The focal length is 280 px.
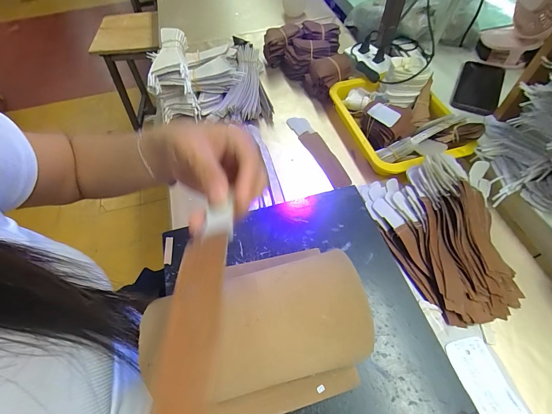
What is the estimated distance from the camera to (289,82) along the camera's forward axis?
0.658 m

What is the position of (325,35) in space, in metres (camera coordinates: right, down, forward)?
(0.114, -0.398, 0.644)

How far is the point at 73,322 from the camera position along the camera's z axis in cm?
20.1

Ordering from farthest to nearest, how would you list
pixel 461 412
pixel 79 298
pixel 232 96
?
pixel 232 96 → pixel 461 412 → pixel 79 298

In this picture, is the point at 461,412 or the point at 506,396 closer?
the point at 461,412

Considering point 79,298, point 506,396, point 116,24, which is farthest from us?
point 116,24

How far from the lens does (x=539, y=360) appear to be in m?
0.343

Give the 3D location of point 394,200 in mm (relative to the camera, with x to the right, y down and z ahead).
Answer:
(182, -11, 426)

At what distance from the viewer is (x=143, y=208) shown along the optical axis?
1377 mm

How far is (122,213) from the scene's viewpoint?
1.380 metres

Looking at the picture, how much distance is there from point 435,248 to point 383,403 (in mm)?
212

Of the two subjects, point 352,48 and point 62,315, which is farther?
point 352,48

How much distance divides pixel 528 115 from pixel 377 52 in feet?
1.130

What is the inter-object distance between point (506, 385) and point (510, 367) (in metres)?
0.023

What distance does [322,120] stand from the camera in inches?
23.34

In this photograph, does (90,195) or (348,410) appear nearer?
(348,410)

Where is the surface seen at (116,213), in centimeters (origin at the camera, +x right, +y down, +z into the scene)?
(-79.1, 3.3, 137.1)

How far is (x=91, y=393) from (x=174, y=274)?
179 millimetres

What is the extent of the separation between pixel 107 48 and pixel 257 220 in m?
1.207

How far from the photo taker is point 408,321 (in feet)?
1.090

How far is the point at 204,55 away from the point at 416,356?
2.198 feet

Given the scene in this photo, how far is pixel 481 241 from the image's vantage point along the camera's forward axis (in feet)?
1.318

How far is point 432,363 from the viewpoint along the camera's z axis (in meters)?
0.309
